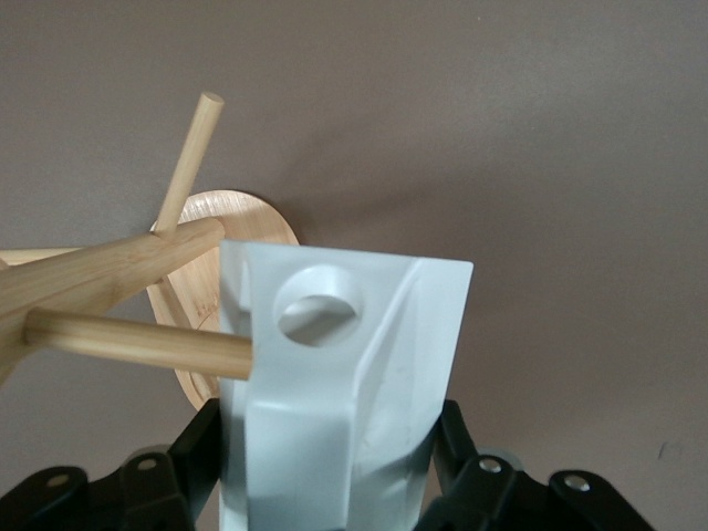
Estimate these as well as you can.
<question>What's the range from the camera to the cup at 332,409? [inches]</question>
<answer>Roughly 4.4 inches</answer>
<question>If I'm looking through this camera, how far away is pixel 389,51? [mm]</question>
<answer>Roughly 344 millimetres</answer>
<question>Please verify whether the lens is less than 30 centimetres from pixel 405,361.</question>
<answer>Yes</answer>
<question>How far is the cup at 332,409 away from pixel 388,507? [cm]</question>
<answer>Roughly 6.1 centimetres</answer>
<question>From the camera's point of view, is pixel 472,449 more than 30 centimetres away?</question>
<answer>No</answer>
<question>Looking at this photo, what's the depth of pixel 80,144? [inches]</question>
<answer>Roughly 13.2 inches</answer>
